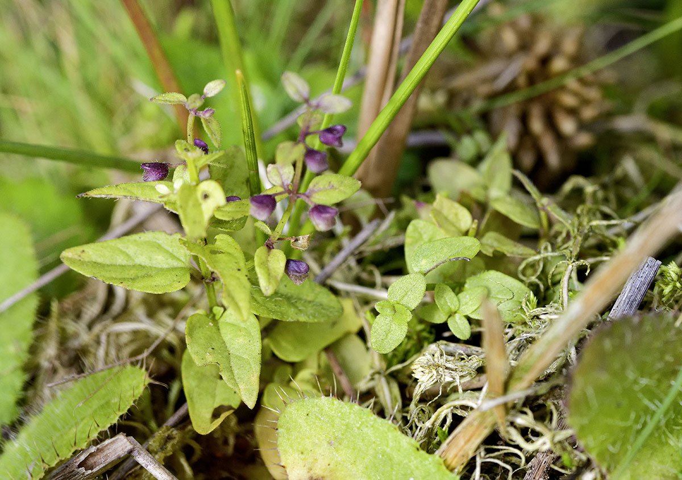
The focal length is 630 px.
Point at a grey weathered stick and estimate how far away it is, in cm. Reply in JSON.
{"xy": [347, 251], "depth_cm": 12.3}
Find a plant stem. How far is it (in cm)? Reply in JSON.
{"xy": [248, 136], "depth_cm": 10.0}
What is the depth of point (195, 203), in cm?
8.7
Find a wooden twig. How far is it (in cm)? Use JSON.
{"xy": [635, 289], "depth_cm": 10.0}
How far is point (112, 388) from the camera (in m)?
0.110
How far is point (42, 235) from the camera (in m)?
0.153
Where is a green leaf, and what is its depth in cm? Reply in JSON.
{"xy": [134, 262], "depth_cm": 10.0}
